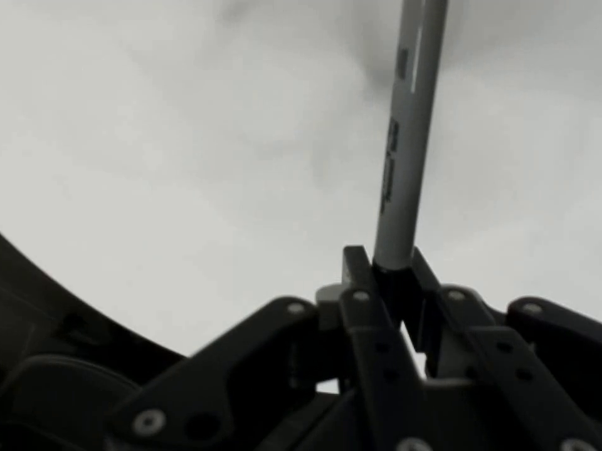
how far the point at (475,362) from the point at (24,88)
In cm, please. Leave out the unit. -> 33.2
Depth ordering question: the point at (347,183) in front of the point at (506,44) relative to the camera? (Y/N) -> N
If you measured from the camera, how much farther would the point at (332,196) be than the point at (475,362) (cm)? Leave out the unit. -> 20.5
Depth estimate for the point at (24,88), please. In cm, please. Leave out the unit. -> 30.9
